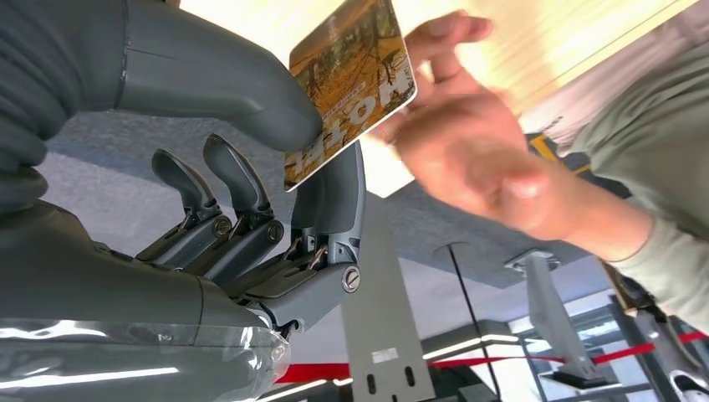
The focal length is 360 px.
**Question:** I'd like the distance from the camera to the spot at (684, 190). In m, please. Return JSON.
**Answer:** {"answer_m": 0.599}

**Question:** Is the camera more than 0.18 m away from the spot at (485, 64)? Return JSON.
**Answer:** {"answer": true}

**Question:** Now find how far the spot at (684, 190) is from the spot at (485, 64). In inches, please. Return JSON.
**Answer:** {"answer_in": 19.7}

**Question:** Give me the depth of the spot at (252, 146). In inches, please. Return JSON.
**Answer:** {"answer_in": 75.9}

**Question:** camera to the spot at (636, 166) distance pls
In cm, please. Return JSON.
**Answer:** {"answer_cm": 67.5}

